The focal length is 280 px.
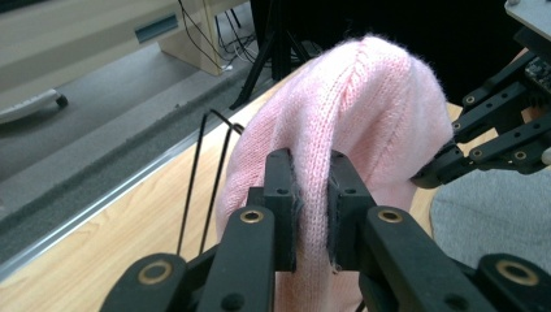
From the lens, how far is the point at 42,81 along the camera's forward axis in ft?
3.32

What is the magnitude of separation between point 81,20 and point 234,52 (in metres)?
0.91

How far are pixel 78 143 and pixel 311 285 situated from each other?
1.51m

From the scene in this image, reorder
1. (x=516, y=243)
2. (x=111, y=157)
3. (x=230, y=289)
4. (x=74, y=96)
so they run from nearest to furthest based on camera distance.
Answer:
1. (x=230, y=289)
2. (x=516, y=243)
3. (x=111, y=157)
4. (x=74, y=96)

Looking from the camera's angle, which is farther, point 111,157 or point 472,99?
point 111,157

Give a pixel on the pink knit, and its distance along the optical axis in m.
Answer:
(312,215), 0.085 m

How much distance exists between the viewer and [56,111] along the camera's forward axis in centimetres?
144.8

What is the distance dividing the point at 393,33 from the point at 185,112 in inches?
40.53

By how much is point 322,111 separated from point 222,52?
184.5 cm

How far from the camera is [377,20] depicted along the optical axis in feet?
3.98

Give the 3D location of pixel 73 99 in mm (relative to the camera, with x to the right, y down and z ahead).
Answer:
(-1096, -306, 1512)

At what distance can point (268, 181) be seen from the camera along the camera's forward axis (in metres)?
0.09

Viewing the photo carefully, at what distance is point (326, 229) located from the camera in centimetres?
8.6

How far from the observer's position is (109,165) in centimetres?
118.9

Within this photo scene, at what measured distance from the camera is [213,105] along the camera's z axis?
1.44 m

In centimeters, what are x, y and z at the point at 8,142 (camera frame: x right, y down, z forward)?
(-124.8, -6.4, 130.6)

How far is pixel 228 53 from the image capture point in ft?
5.88

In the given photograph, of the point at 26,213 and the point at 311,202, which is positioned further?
the point at 26,213
